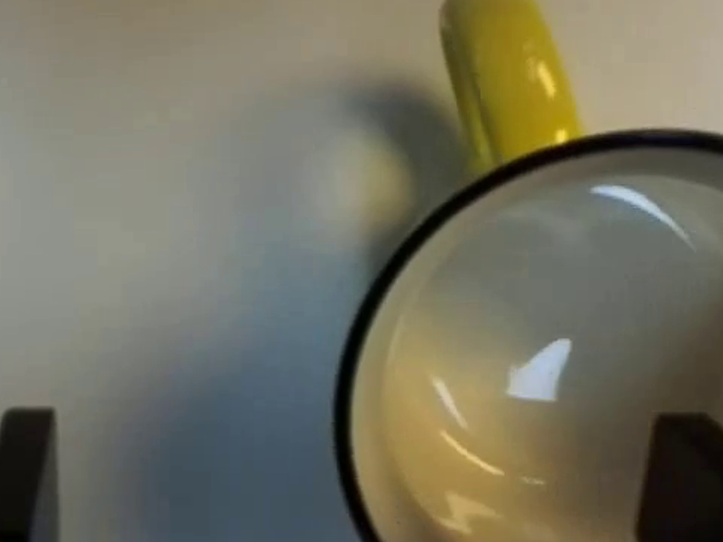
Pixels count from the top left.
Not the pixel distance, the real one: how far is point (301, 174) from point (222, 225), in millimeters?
Approx. 24 mm
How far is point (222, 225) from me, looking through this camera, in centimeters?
Approx. 27.7 cm
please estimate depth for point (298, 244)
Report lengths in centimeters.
Approx. 27.8 cm
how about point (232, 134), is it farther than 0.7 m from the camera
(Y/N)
N
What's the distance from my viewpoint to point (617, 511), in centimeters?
Approx. 25.2 cm
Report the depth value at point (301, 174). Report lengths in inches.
Approx. 10.8 in
